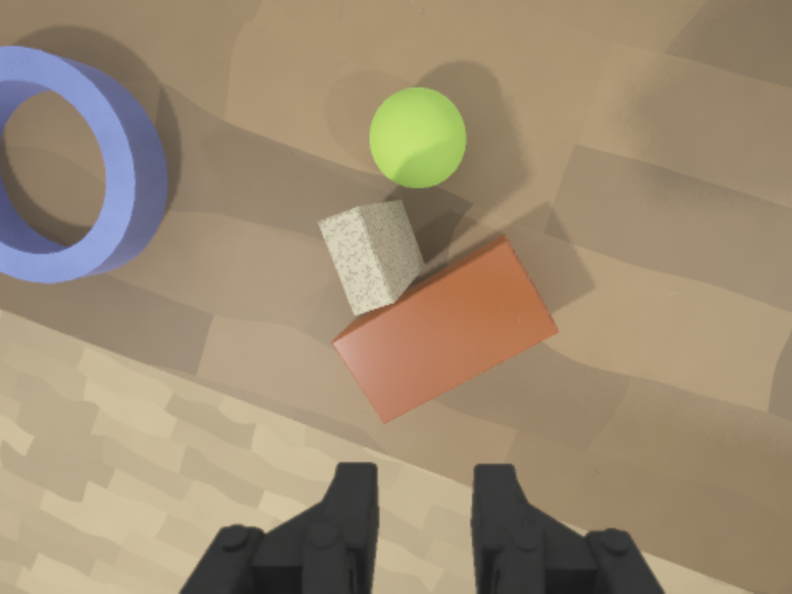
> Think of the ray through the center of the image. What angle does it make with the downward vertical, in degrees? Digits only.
16
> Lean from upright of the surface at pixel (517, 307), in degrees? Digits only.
90
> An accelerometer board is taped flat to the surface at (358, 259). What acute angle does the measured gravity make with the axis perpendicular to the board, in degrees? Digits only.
0
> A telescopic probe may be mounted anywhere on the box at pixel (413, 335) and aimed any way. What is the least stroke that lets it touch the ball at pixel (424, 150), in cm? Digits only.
3.4
